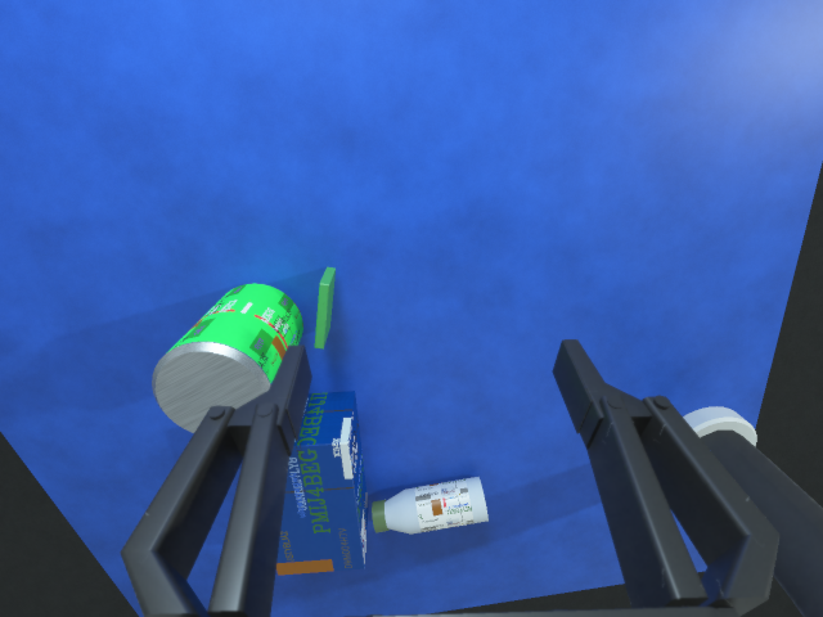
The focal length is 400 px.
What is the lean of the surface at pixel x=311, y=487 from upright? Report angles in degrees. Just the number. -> 90
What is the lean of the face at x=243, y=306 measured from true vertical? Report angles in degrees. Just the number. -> 0
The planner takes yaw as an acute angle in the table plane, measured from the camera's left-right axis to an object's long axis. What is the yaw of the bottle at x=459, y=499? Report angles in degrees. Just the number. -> 10
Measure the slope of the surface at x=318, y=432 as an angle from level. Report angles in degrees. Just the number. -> 90
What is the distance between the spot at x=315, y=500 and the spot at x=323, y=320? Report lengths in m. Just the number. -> 0.16
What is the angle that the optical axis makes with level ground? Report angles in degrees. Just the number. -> 66
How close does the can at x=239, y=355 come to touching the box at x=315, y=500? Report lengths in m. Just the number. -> 0.04
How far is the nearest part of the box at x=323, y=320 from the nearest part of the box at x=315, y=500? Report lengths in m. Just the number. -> 0.07
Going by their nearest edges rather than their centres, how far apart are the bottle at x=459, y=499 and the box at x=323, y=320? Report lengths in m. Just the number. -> 0.20
